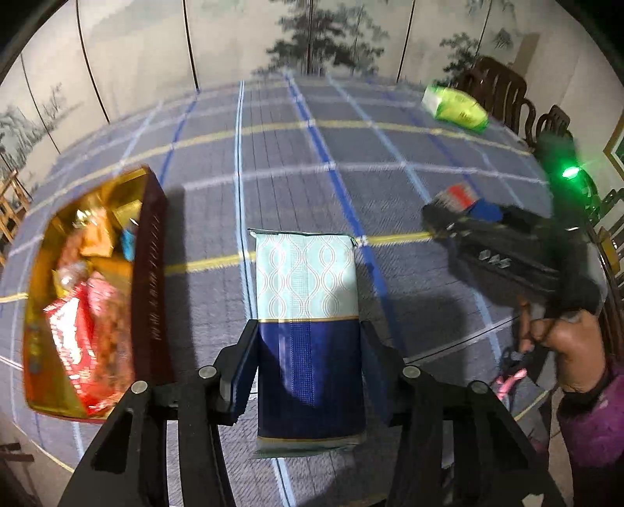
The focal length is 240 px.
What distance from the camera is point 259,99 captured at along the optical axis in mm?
367

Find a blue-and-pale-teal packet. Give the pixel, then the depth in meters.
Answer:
[308,312], 0.105 meters

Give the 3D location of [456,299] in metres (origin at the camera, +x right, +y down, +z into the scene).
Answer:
(0.133, 0.031, 0.188)

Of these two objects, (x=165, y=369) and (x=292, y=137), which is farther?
(x=292, y=137)

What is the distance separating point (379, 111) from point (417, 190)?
0.713ft

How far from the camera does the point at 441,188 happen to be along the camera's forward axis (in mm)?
258

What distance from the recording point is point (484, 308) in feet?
0.602

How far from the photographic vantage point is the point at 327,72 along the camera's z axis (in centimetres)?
82.3

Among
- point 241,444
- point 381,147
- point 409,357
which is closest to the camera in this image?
point 241,444

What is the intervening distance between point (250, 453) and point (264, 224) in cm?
19.2

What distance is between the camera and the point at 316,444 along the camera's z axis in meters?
0.084

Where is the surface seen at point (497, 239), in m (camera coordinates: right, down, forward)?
(0.126, -0.017, 0.125)

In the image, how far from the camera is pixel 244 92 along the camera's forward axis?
0.390 meters

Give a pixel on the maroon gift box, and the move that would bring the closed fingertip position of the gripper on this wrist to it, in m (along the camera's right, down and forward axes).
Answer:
[154, 281], offset (-0.127, -0.022, 0.036)

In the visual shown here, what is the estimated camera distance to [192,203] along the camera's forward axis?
229mm

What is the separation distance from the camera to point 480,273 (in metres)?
0.202

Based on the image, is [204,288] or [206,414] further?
[204,288]

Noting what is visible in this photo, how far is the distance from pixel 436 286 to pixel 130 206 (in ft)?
1.125

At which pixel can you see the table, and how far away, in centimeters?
(296, 164), 26.3 centimeters

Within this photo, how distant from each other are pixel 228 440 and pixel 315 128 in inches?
14.75
